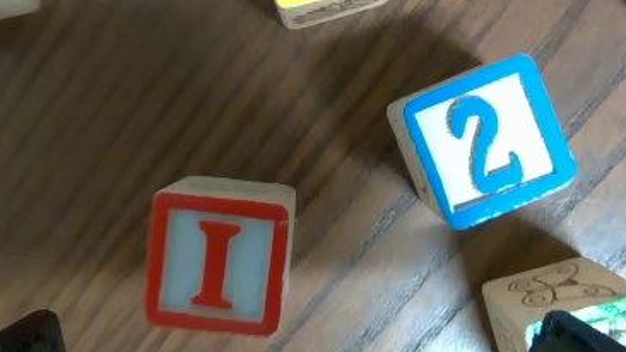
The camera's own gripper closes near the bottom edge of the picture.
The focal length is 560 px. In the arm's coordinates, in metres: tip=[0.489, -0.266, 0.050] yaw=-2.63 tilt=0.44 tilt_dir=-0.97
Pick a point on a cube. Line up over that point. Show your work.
Cube: pixel (223, 217)
Spot straight below the gripper: (293, 299)
Gap right in the picture ≈ -0.015 m
Gap up in the picture ≈ 0.019 m
Picture right, in the arm's axes = (cos(yaw), sin(yaw)) = (cos(-2.63), sin(-2.63)) = (-0.872, -0.490)
Picture up, in the arm's axes = (-sin(yaw), cos(yaw)) = (0.490, -0.872)
Move = gap right × picture right + gap up × picture up = -0.015 × (-0.872, -0.490) + 0.019 × (0.490, -0.872) = (0.022, -0.009) m
Target = tip + move = (0.489, -0.266) + (0.022, -0.009) = (0.511, -0.275) m
Distance to move = √(0.022² + (-0.009)²) = 0.024 m
Lined up already (within 0.02 m)? 0.024 ≥ 0.02, so no
